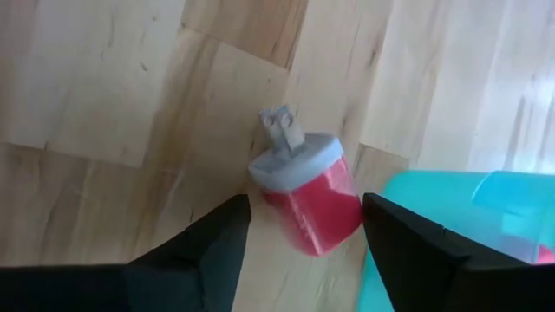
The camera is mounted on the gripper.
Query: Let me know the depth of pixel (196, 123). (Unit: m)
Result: 0.10 m
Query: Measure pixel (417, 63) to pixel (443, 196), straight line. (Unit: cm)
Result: 7 cm
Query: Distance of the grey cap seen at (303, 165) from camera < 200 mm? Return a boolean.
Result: true
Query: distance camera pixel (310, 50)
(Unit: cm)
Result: 12 cm
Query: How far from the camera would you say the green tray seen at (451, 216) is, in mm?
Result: 109 mm
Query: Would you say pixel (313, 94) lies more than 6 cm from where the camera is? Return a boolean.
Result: true
